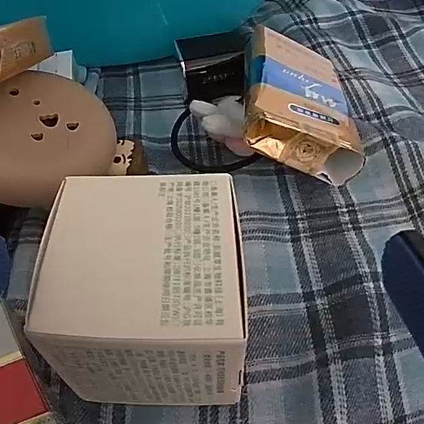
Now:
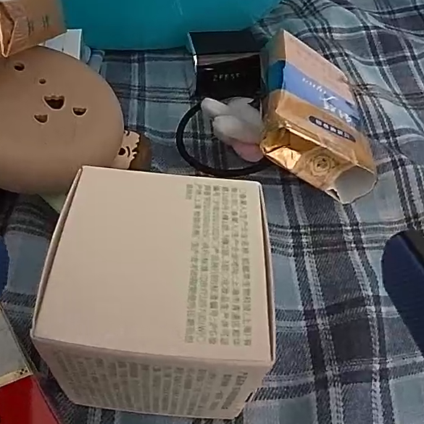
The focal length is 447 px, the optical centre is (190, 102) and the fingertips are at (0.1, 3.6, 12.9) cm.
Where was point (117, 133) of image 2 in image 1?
[110, 143]
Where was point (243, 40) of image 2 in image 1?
[231, 41]
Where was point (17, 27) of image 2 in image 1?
[4, 55]
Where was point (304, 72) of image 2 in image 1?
[284, 64]
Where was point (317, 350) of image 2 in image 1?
[317, 330]
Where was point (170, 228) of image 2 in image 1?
[145, 224]
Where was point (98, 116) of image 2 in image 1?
[91, 129]
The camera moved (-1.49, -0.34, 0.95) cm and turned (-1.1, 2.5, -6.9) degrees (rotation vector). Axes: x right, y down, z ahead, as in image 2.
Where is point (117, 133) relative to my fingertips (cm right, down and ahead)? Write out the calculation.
In image 1: (110, 143)
Lens distortion: small
With the camera's turn undone = (110, 143) rotated by (1.1, -2.5, 6.9) degrees = (86, 124)
Shift in x = 86 - 117 = -31 px
Pixels from centre = 86 - 190 = -104 px
Depth = (focal length * move right - pixels from centre * move ahead) / shift = (447 * (-1.49) - (-104) * 0.95) / (-31) = (-666.03 - (-98.8)) / (-31) = -567.23 / (-31) = 18.3 cm
Right of the camera = (x - centre x) * depth / focal length = (117 - 190) * 18.3 / 447 = -3.0 cm
Down from the camera = (y - centre y) * depth / focal length = (133 - 102) * 18.3 / 447 = 1.3 cm
From the fingertips = (right, down, depth) - fingertips = (-3.0, 1.3, 18.3) - (0.1, 3.6, 12.9) = (-3.1, -2.3, 5.4) cm
Would the fingertips close on that exact spot? no
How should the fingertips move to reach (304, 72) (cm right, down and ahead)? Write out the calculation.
In image 1: (284, 64)
Lens distortion: small
With the camera's turn undone = (284, 64) rotated by (1.1, -2.5, 6.9) degrees = (268, 66)
Shift in x = 268 - 304 = -36 px
Pixels from centre = 268 - 190 = 78 px
Depth = (focal length * move right - pixels from centre * move ahead) / shift = (447 * (-1.49) - 78 * 0.95) / (-36) = (-666.03 - 74.1) / (-36) = -740.13 / (-36) = 20.6 cm
Right of the camera = (x - centre x) * depth / focal length = (304 - 190) * 20.6 / 447 = 5.3 cm
Down from the camera = (y - centre y) * depth / focal length = (72 - 102) * 20.6 / 447 = -1.4 cm
From the fingertips = (right, down, depth) - fingertips = (5.3, -1.4, 20.6) - (0.1, 3.6, 12.9) = (5.2, -5.0, 7.7) cm
Would the fingertips close on that exact spot? no
